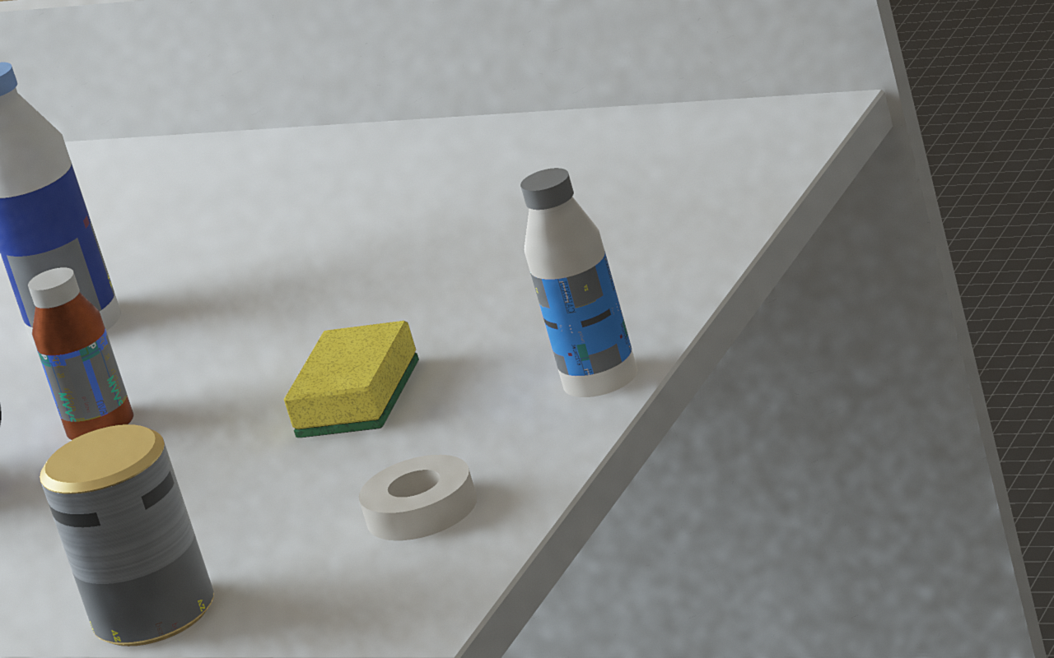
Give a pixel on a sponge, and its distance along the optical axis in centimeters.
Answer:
(352, 379), 268.5 centimeters

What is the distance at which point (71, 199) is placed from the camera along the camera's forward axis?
289.1cm

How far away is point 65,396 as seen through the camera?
108.79 inches

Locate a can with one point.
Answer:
[127, 535]

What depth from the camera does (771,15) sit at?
296.1 centimetres

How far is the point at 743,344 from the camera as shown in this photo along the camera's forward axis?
310.6 centimetres

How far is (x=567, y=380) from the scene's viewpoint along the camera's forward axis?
264.9cm

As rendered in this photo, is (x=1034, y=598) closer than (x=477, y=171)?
No

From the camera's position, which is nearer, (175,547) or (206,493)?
(175,547)

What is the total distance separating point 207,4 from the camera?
3149mm

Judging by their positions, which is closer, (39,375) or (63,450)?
(63,450)

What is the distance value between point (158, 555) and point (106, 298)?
47.3 cm

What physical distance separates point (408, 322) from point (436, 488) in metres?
0.222

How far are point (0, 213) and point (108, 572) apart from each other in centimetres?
47.0

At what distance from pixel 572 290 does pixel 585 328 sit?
26mm

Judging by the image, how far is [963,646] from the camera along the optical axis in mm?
3160

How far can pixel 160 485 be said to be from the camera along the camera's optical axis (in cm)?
247.6

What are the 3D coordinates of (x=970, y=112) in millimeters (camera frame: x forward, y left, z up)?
(4805, -491, 240)

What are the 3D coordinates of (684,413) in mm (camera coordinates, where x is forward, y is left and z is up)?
(3158, -115, -61)
